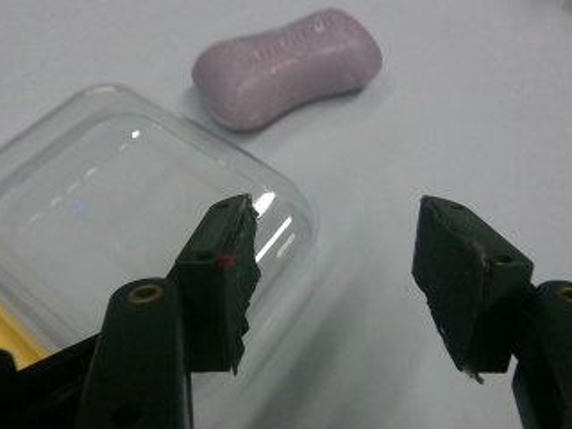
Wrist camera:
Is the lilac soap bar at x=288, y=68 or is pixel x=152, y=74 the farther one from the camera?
pixel x=152, y=74
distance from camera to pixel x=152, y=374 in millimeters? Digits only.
54
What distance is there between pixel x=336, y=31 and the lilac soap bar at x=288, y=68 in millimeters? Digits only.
34
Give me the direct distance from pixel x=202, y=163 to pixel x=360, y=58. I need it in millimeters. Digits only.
93
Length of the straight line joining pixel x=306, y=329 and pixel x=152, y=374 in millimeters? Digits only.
101
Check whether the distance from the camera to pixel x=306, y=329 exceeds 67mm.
Yes.
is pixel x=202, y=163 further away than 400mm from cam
No.
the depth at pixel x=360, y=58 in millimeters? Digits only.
190
